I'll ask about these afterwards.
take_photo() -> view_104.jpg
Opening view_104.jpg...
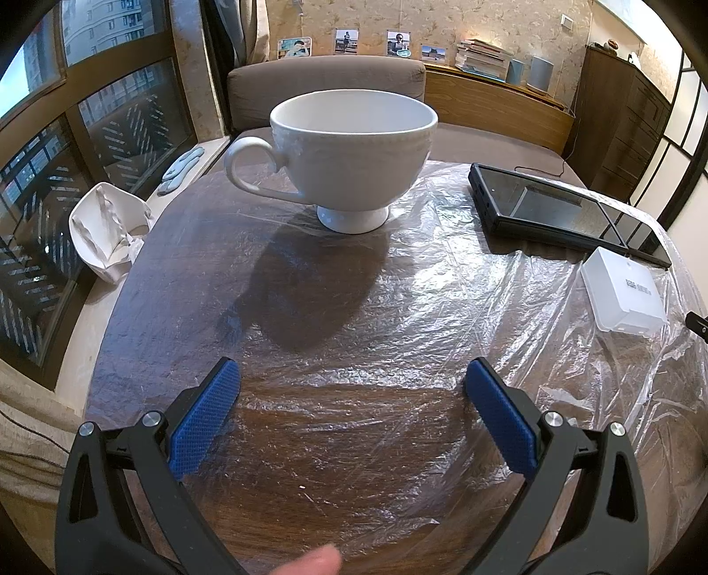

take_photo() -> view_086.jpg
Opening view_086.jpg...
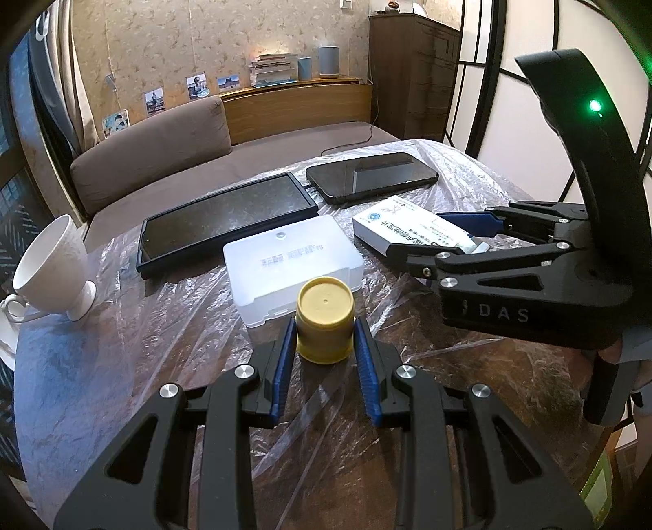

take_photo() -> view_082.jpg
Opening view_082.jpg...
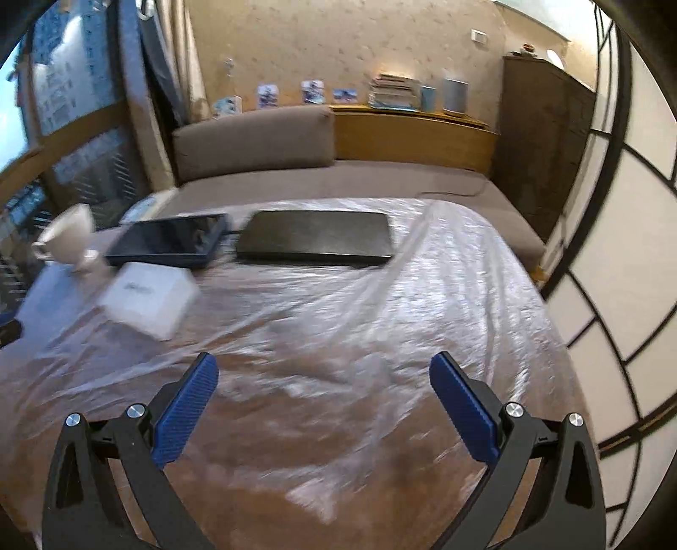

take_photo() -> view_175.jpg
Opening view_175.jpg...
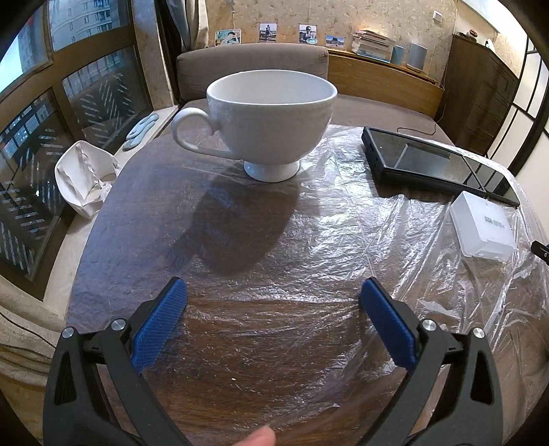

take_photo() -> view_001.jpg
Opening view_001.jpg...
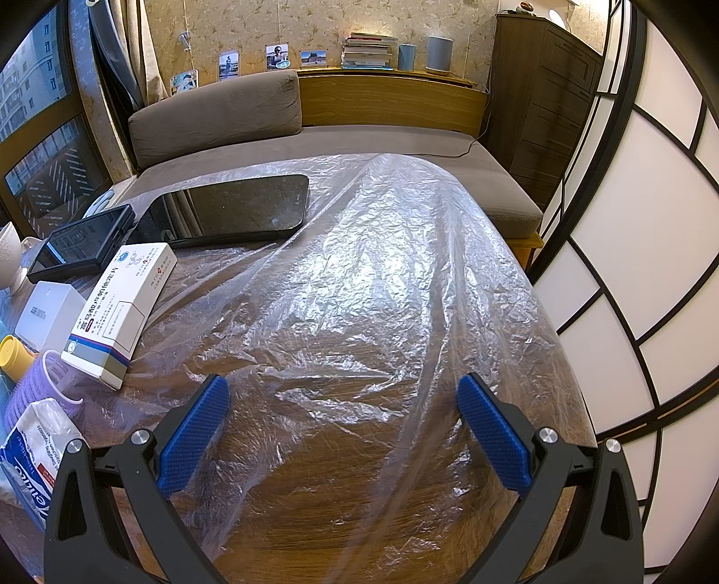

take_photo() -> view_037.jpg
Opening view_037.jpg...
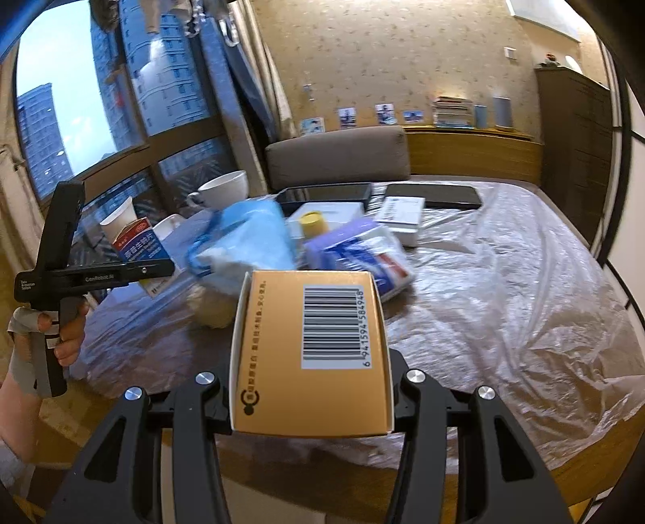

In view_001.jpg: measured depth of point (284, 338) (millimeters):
127
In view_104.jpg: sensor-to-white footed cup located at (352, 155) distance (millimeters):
97
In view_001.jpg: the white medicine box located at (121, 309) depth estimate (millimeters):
118
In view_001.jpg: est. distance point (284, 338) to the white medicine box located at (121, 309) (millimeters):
98
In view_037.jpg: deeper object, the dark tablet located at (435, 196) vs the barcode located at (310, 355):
dark tablet
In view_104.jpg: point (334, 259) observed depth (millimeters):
142
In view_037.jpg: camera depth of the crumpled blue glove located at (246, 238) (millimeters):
185
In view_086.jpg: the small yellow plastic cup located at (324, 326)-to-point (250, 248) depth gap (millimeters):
46
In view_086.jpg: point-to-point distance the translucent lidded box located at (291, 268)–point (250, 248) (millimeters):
31
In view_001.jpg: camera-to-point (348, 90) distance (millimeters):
1024
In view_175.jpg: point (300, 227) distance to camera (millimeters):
130
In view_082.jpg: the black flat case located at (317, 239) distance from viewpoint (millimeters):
219
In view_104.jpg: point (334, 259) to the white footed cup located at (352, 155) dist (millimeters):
59
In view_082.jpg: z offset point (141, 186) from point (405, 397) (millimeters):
1108
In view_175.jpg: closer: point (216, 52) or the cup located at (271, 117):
cup located at (271, 117)
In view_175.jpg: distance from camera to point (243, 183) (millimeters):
152
